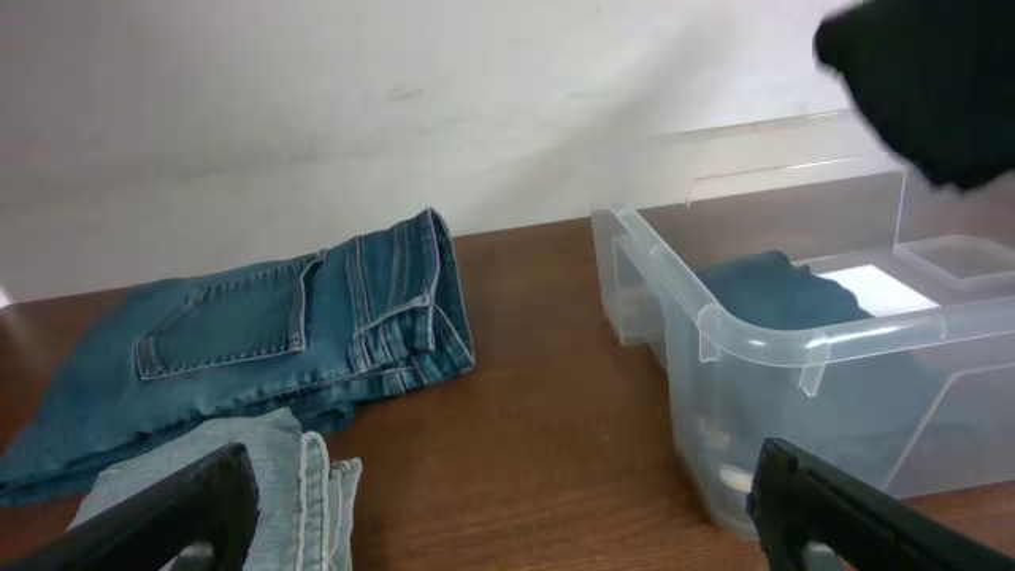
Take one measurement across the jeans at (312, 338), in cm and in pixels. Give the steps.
True size: about 33.9 cm
Endpoints: (40, 410), (461, 299)
Size in the image = sqrt((461 - 40)^2 + (410 - 299)^2) = 435 px
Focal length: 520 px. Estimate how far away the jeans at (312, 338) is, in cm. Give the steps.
Distance = focal length * true size / size in the image = 520 * 33.9 / 435 = 40.5 cm
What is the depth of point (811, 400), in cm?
19.9
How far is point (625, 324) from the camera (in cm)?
39.8
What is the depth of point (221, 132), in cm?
56.8
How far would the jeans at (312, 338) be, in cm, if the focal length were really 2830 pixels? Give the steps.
Distance = focal length * true size / size in the image = 2830 * 33.9 / 435 = 220.5 cm
